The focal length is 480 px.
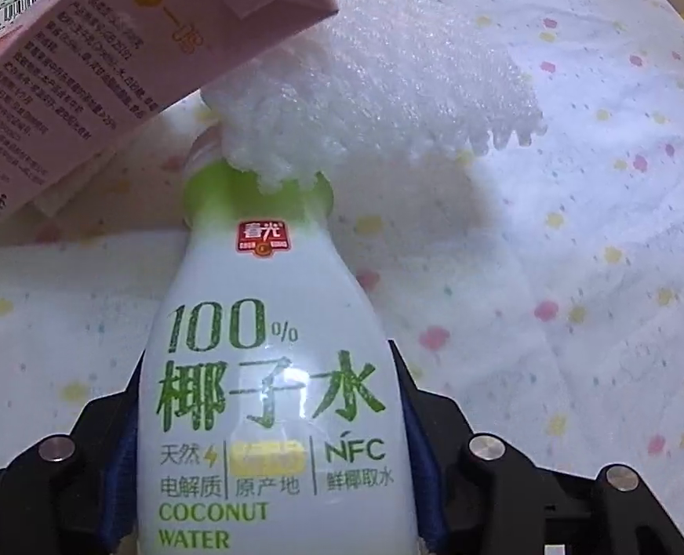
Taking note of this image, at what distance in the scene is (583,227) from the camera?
0.161 meters

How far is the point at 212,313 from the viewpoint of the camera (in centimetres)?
8.5

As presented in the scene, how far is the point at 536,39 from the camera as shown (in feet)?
0.644

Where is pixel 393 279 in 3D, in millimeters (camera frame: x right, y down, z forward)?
(15, 1, 145)

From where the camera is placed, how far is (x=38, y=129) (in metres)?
0.099

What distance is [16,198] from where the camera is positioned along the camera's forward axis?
4.55 inches

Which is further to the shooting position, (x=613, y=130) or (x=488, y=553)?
(x=613, y=130)

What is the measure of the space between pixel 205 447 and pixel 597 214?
0.157 m

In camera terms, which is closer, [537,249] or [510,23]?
[537,249]

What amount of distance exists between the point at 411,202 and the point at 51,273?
4.64 inches

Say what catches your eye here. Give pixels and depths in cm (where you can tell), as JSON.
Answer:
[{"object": "tabletop", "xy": [622, 288], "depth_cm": 15.4}, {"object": "coconut water bottle", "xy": [281, 476]}, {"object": "pink carton", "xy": [128, 37]}]

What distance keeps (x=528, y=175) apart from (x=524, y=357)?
66mm

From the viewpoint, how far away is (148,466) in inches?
2.89

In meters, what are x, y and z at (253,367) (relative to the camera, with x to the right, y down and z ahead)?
(-0.014, 0.015, 0.079)

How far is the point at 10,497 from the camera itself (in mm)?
57

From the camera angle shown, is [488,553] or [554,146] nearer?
[488,553]

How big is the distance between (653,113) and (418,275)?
0.522 feet

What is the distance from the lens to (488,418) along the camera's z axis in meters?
0.133
